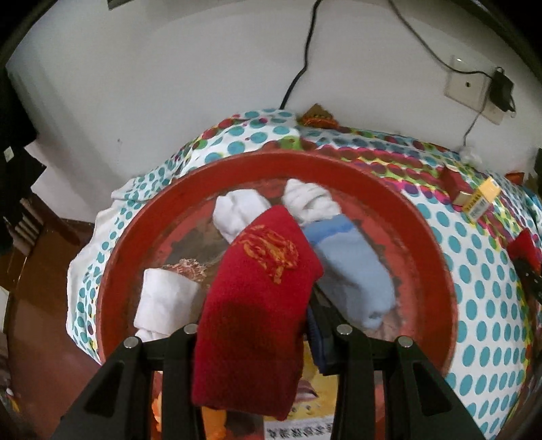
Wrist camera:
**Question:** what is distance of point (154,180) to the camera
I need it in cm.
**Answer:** 45.1

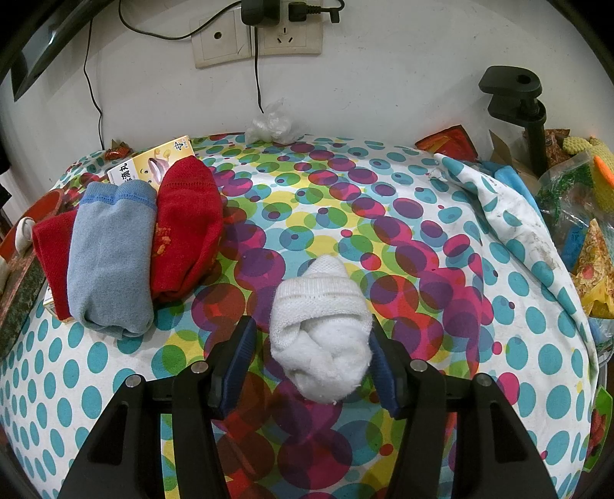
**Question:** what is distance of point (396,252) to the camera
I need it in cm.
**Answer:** 15.7

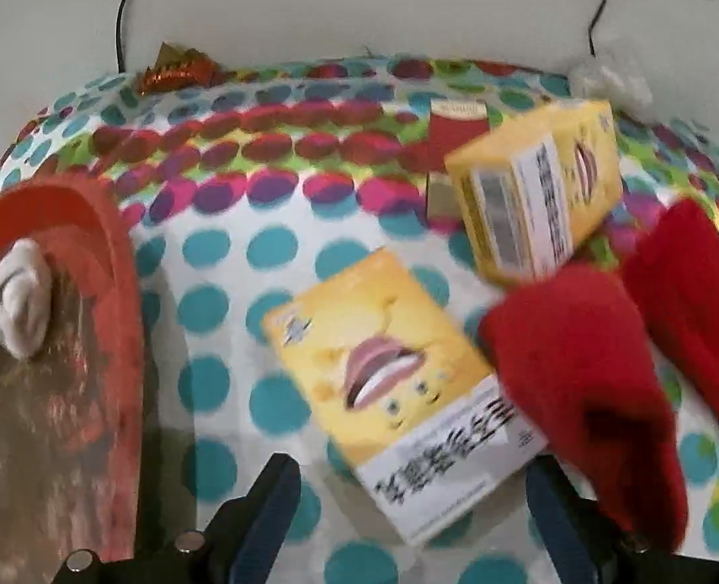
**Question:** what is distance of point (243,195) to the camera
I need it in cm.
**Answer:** 20.3

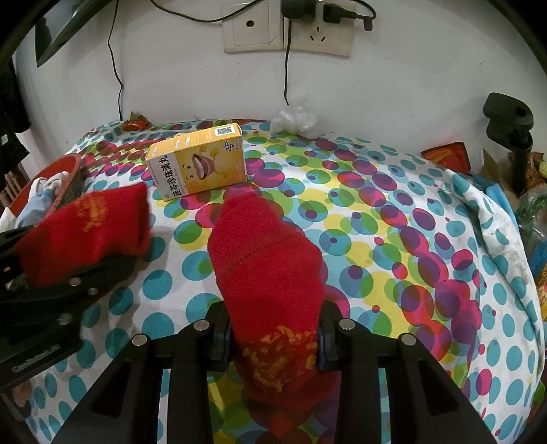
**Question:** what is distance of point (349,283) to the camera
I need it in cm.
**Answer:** 12.9

